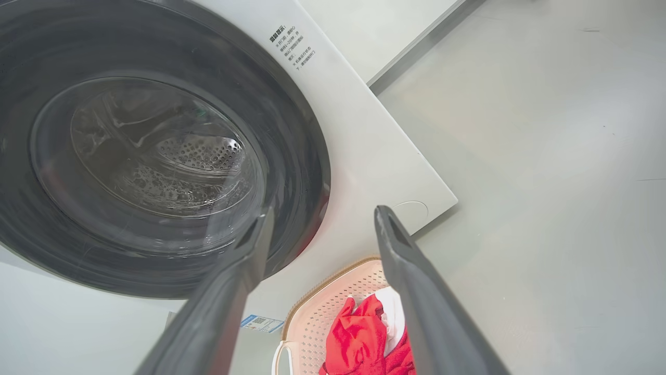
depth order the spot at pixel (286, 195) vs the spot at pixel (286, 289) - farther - The spot at pixel (286, 289)
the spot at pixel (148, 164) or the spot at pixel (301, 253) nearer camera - The spot at pixel (148, 164)
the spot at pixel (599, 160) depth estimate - 42.3 cm
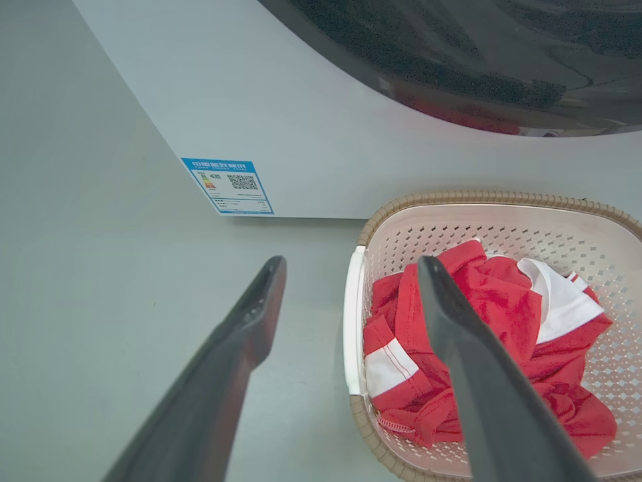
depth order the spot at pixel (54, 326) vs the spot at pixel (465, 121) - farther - The spot at pixel (54, 326)
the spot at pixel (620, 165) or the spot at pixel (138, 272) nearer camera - The spot at pixel (620, 165)
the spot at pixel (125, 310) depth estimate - 43.8 cm
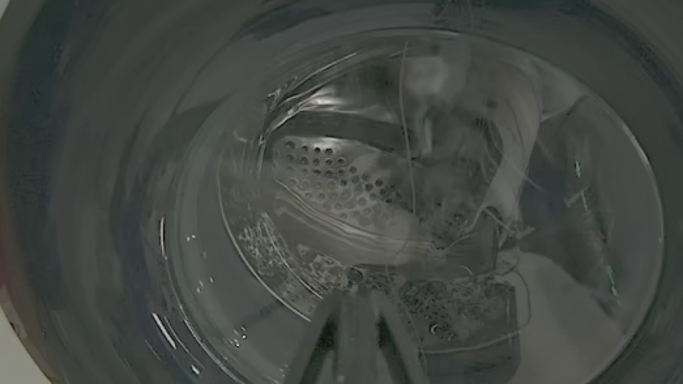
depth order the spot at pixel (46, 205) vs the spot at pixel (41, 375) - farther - The spot at pixel (41, 375)
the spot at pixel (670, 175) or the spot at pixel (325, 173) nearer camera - The spot at pixel (670, 175)
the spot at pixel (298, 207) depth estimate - 41.4 cm
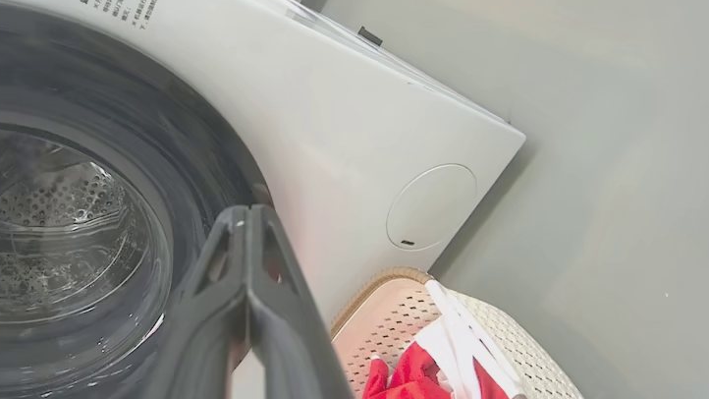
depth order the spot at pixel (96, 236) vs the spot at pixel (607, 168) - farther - The spot at pixel (607, 168)
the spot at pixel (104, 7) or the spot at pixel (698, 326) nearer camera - The spot at pixel (104, 7)
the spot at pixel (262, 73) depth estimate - 39.7 cm
